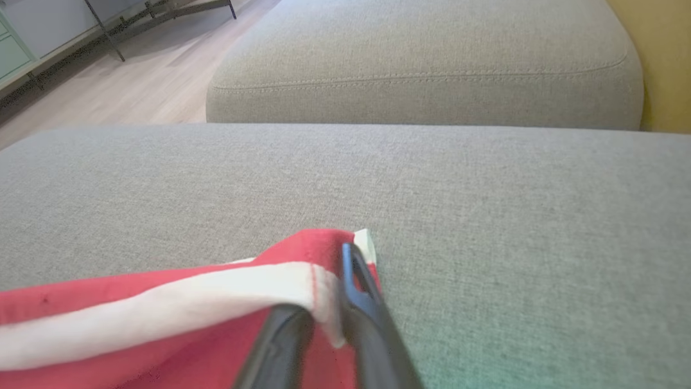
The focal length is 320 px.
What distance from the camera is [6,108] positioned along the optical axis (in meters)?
1.726

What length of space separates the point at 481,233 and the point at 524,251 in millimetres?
19

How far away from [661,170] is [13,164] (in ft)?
1.775

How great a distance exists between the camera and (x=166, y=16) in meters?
2.158

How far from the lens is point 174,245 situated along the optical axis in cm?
17.0

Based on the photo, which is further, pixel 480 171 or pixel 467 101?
pixel 467 101

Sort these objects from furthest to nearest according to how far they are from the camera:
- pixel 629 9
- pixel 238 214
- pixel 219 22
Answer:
pixel 219 22, pixel 629 9, pixel 238 214

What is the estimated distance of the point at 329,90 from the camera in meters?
0.405

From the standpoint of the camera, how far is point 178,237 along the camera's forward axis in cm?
17.4

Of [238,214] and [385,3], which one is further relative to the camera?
[385,3]

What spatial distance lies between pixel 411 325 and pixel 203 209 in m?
0.141

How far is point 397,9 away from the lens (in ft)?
1.477

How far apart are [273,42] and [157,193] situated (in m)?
0.332

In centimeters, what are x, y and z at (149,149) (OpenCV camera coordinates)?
(-17.5, -4.0, 27.4)

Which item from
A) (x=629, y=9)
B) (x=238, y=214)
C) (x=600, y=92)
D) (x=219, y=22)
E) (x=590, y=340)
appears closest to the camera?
(x=590, y=340)

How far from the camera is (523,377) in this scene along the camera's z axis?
3.93 inches

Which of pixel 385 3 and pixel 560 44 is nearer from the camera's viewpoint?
pixel 560 44

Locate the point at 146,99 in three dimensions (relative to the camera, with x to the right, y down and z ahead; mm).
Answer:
(-879, -422, 1379)

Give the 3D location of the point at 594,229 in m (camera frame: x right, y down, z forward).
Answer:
(0.109, 0.015, 0.141)

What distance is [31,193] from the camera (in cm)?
25.0

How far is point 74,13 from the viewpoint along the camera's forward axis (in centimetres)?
189.4

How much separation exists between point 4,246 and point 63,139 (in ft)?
0.599
